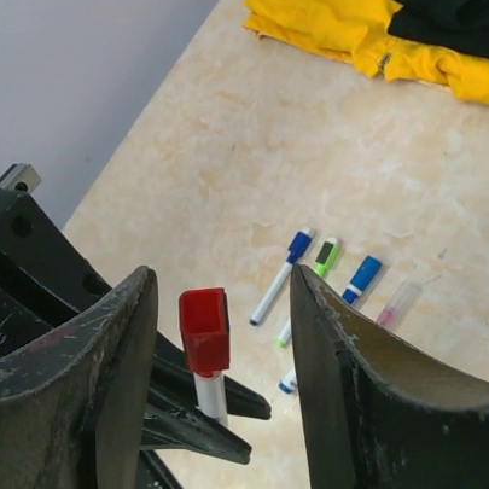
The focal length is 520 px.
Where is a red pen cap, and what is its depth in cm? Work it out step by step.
Location: (204, 302)
Endpoints: (181, 334), (228, 331)
Span in pixels = sqrt((228 - 181)^2 + (334 - 331)^2) = 47 px
True span ≈ 1.3 cm
Depth = focal length * true span / span in pixels = 520 * 1.3 / 47 = 14.4 cm
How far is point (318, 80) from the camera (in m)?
0.613
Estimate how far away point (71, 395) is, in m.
0.068
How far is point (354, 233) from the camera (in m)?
0.502
